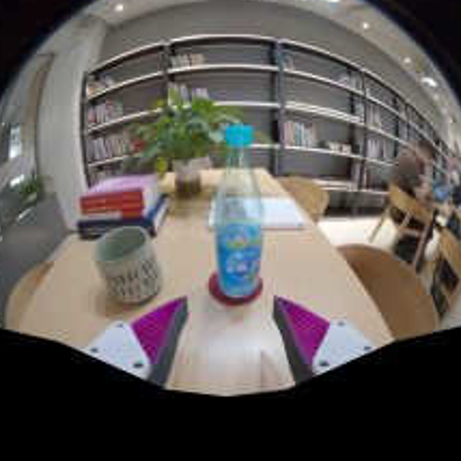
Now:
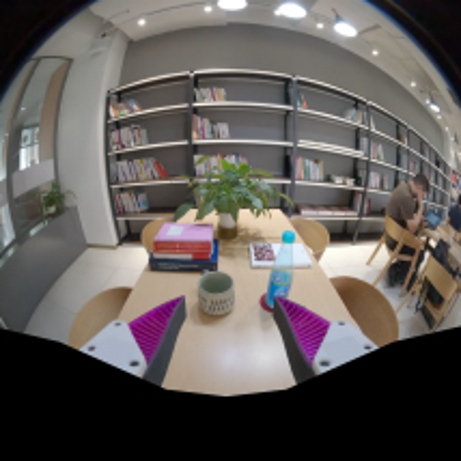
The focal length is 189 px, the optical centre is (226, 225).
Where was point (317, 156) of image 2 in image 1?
[308, 120]
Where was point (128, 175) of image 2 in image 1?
[104, 152]
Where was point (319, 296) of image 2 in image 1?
[322, 273]
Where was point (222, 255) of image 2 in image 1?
[173, 215]
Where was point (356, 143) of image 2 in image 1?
[351, 110]
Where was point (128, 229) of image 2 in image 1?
hidden
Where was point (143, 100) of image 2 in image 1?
[118, 75]
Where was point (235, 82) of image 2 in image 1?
[215, 49]
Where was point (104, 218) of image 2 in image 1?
hidden
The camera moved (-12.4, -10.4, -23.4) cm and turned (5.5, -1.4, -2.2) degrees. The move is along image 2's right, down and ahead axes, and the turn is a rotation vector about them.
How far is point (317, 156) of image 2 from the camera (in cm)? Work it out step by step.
In image 1: (308, 120)
Lens distortion: too large to triangulate
Estimated depth ≈ 208.3 cm
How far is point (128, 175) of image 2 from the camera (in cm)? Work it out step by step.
In image 1: (104, 152)
Lens distortion: too large to triangulate
Estimated depth ≈ 203.5 cm
